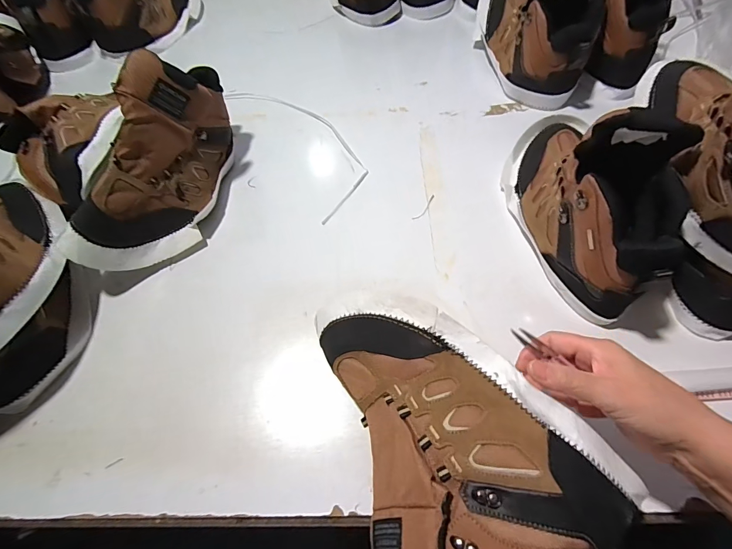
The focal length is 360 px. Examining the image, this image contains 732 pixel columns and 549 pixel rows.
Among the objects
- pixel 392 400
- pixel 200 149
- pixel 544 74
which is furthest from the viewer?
pixel 544 74

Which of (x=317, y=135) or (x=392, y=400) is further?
(x=317, y=135)

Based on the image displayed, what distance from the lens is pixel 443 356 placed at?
0.31m

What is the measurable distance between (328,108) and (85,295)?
454mm

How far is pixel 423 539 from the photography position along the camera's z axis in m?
0.25

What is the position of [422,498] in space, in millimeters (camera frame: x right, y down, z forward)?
(40, 160, 260)

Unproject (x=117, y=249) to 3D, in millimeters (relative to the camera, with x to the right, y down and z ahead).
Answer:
(-296, -30, 433)

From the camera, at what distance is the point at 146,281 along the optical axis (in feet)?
1.52

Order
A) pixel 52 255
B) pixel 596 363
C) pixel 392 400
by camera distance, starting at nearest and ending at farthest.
pixel 596 363 → pixel 392 400 → pixel 52 255

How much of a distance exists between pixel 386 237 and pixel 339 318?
160 millimetres

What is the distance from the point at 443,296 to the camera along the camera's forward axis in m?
0.43

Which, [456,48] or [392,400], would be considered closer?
[392,400]

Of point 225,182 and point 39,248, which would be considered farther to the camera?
point 225,182

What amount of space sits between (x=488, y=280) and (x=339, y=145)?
0.32 meters

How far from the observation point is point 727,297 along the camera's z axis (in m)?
0.35

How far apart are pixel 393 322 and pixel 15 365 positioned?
376 millimetres

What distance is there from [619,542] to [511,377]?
125 millimetres

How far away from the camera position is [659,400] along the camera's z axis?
241 millimetres

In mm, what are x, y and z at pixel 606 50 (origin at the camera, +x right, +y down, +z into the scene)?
(376, -350, 568)

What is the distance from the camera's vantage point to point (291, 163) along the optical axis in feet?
1.85

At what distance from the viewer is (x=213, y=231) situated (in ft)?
1.64

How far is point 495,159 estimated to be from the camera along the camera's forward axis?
1.742ft

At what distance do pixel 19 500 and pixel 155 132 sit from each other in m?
0.40
